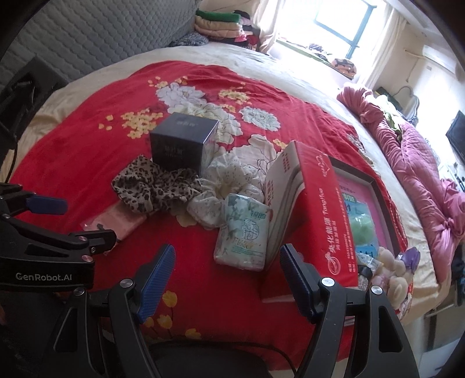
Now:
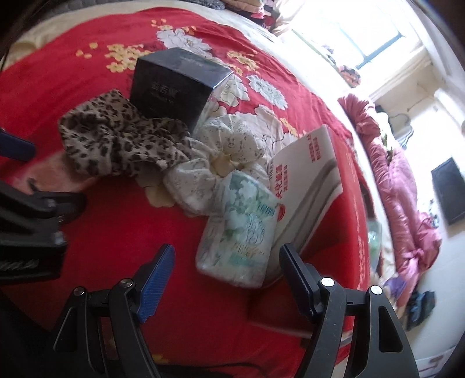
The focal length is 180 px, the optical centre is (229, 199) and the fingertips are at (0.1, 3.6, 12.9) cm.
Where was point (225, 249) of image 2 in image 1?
[228, 244]
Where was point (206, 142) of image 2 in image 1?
[210, 178]
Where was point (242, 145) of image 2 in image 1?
[234, 174]
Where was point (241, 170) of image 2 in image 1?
[239, 192]
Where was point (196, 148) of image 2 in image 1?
[204, 184]
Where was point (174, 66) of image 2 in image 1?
[175, 133]
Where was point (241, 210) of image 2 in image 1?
[237, 217]
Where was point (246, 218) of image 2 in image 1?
[241, 222]
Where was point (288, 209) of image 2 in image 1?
[274, 211]
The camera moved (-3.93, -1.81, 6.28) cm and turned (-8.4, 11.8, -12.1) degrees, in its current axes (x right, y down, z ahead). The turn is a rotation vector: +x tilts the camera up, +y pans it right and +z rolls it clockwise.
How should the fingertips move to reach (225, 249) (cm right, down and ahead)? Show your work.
Match in image 1: (228, 244)
Lens distortion: small
Without the rotation = (228, 244) rotated by (8.4, -11.8, 12.1) degrees = (184, 213)
Parallax in x = 184 - 225 = -41 px
Pixels from centre = 184 - 229 = -45 px
Depth = (focal length · move right - pixels from centre · move ahead) / parallax = (180 · (-3.93) - (-45) · 6.28) / (-41) = (-707.4 - (-282.6)) / (-41) = -424.8 / (-41) = 10.4 cm
Right of the camera = (x - centre x) · depth / focal length = (225 - 229) · 10.4 / 180 = -0.2 cm
Down from the camera = (y - centre y) · depth / focal length = (249 - 199) · 10.4 / 180 = 2.9 cm
From the fingertips = (right, down, depth) - fingertips = (-0.2, 2.9, 10.4) - (0.1, 3.6, 12.9) = (-0.3, -0.7, -2.5) cm
Would the fingertips close on that exact spot? maybe
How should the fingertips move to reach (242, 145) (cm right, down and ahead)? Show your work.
Match in image 1: (234, 174)
Lens distortion: small
Without the rotation = (234, 174) rotated by (8.4, -11.8, 12.1) degrees = (205, 144)
Parallax in x = 205 - 242 = -37 px
Pixels from centre = 205 - 229 = -24 px
Depth = (focal length · move right - pixels from centre · move ahead) / parallax = (180 · (-3.93) - (-24) · 6.28) / (-37) = (-707.4 - (-150.72)) / (-37) = -556.68 / (-37) = 15.0 cm
Right of the camera = (x - centre x) · depth / focal length = (242 - 229) · 15.0 / 180 = 1.1 cm
Down from the camera = (y - centre y) · depth / focal length = (145 - 199) · 15.0 / 180 = -4.5 cm
From the fingertips = (right, down, depth) - fingertips = (1.1, -4.5, 15.0) - (0.1, 3.6, 12.9) = (1.0, -8.1, 2.1) cm
Would the fingertips close on that exact spot? no
